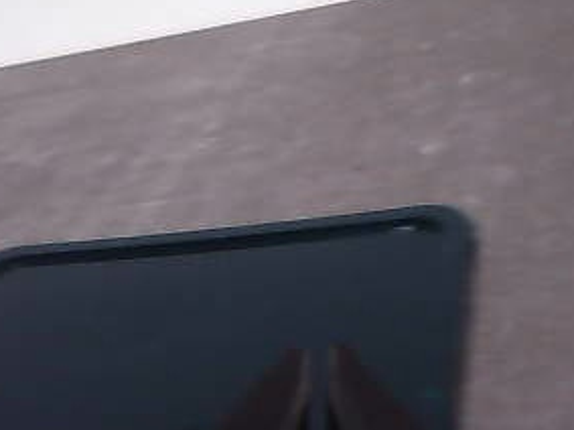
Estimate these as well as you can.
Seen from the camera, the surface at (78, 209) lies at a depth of 53.0 centimeters.
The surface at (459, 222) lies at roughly 39.9 centimeters from the camera.
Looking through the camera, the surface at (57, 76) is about 76.4 centimeters away.
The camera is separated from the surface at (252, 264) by 41.9 centimeters.
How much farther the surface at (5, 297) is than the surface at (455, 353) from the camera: 12.3 centimeters.
